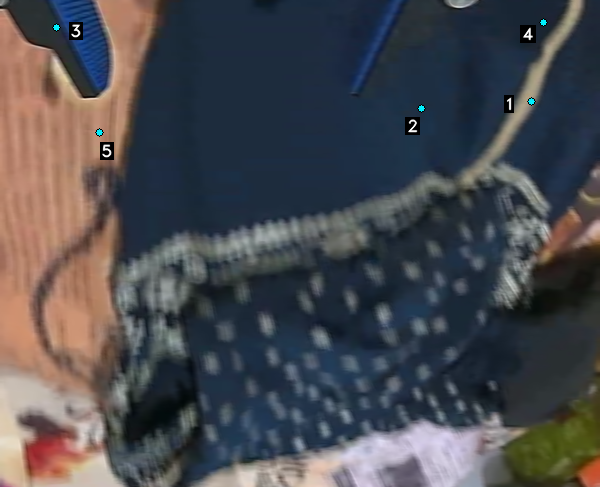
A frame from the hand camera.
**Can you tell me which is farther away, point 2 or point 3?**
Given point 2 and point 3, the farther one from the lens is point 2.

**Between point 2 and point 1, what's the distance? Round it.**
Point 1 lies at a distance from point 2 of about 0.09 m.

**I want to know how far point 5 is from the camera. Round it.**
The depth of point 5 is 0.20 m.

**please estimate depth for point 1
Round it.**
The image puts point 1 at a depth of 0.25 m.

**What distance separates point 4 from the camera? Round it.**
The camera's distance to point 4 comes out to 0.21 m.

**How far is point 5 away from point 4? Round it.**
The segment joining point 5 and point 4 has a length of 0.24 m.

